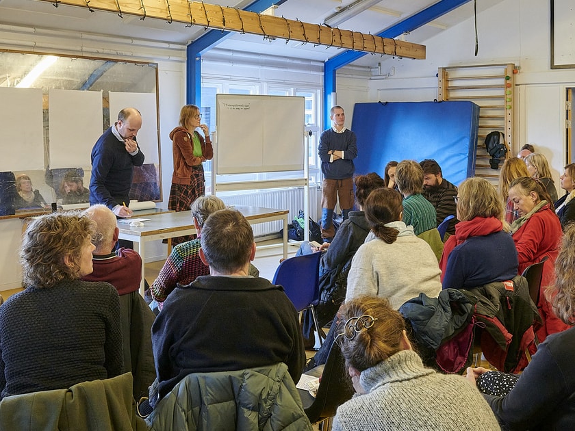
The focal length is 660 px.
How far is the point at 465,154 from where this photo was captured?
8.62 m

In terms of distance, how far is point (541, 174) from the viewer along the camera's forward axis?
4906 mm

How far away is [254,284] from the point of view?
6.70 feet

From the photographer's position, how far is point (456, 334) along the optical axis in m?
2.71

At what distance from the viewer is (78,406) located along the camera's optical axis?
177cm

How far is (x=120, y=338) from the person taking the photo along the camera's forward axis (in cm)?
207

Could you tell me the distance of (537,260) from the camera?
3.53m

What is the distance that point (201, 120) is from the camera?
788cm

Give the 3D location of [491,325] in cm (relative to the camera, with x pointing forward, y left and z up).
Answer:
(278, -87, -47)

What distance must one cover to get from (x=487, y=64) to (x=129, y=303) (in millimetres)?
7338

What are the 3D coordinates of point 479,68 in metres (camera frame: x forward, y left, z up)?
(8.76, -2.60, 1.99)

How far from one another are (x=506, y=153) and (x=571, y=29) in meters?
1.70

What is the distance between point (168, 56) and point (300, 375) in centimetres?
555

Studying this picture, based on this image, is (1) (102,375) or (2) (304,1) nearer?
(1) (102,375)

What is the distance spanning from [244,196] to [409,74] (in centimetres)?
320

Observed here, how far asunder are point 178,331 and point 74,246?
413mm

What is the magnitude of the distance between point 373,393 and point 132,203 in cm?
461

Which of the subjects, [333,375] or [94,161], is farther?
[94,161]

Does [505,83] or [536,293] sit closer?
[536,293]

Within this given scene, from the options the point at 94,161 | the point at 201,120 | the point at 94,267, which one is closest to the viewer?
the point at 94,267

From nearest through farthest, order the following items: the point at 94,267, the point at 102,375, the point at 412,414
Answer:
the point at 412,414
the point at 102,375
the point at 94,267

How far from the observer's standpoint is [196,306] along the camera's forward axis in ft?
6.53

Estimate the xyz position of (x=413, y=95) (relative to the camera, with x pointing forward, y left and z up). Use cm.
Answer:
(950, -183, 175)
